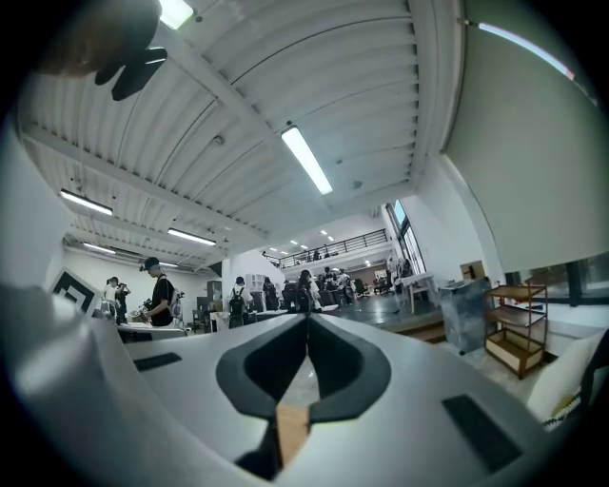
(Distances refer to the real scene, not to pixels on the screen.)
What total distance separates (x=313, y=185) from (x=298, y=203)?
591 millimetres

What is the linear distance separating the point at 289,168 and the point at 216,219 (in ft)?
6.001

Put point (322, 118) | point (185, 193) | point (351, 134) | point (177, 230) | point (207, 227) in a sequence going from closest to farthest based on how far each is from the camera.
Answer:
point (322, 118) < point (351, 134) < point (185, 193) < point (177, 230) < point (207, 227)

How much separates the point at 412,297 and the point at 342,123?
3.063m

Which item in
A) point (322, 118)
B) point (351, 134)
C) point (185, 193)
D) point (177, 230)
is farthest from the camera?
point (177, 230)

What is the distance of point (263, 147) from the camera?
157.6 cm

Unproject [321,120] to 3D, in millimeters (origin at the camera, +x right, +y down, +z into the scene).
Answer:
(158, -1424, 1350)

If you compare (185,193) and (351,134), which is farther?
(185,193)

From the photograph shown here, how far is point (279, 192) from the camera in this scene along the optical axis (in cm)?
246.5

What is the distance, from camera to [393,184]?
2631mm

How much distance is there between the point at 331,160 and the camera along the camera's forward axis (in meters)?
1.944

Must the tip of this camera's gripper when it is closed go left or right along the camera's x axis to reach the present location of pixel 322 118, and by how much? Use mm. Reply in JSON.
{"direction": "right", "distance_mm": 174}

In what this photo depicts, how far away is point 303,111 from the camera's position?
1230 mm

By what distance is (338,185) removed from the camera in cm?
250.6

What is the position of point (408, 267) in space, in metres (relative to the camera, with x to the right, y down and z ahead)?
(2.207, 0.518, 2.740)

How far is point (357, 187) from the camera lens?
2036 mm

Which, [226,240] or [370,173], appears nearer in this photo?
[370,173]

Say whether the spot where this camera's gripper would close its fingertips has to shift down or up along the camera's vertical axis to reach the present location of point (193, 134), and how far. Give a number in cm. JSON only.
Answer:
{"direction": "up", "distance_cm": 129.9}

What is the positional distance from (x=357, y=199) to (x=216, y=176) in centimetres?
268.6

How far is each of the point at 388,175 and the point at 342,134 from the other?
135.5 centimetres

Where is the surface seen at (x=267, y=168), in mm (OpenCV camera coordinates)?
(-575, -1097, 1916)

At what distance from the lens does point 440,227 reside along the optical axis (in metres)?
1.978

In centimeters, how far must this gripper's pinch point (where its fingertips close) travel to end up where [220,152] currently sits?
213.3

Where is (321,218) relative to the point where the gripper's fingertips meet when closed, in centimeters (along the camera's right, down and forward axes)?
(32.7, -65.1, 318.9)

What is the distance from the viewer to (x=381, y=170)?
2.227 meters

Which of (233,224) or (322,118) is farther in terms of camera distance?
(233,224)

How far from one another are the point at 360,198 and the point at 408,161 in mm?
1211
